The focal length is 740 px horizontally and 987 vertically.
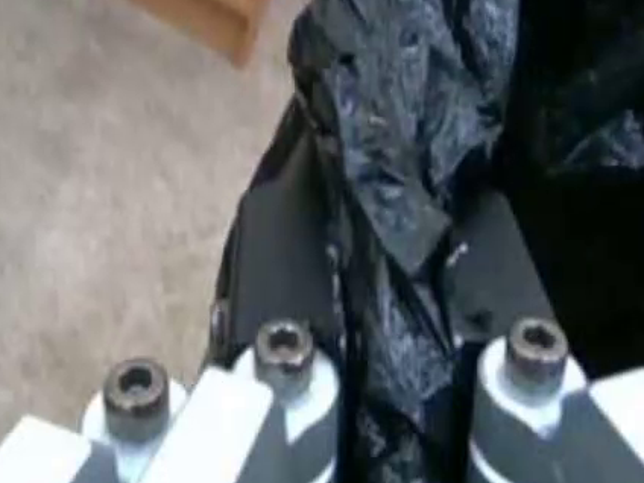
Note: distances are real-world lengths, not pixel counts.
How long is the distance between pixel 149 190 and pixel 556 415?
0.692m

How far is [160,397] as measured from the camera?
93 mm

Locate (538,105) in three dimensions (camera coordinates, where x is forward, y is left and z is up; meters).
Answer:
(0.178, -0.052, 0.025)

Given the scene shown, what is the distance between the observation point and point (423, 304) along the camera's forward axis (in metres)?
0.099

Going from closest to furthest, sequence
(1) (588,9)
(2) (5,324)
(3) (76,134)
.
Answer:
(1) (588,9) < (2) (5,324) < (3) (76,134)

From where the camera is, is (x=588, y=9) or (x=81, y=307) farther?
(x=81, y=307)

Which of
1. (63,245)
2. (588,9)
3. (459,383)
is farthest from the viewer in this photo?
(63,245)

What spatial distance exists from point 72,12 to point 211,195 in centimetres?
26.6

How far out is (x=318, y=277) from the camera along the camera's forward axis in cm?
10.7

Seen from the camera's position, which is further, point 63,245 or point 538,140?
point 63,245

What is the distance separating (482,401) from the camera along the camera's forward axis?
9.3 cm

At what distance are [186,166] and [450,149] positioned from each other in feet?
2.314

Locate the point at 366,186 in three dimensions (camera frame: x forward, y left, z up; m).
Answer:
(0.105, -0.006, 0.006)

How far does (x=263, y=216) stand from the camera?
117mm

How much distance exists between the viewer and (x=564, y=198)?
0.624 ft

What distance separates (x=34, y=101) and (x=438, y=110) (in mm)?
712

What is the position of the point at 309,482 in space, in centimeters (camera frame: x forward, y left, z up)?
(9.3, 0.2, -2.2)

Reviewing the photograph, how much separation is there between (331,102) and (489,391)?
0.131 ft

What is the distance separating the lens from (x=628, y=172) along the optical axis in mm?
188

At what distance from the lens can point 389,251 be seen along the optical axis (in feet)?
0.329

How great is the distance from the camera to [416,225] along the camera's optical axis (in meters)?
0.104

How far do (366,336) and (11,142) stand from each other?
0.675 meters

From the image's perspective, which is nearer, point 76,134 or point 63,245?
point 63,245
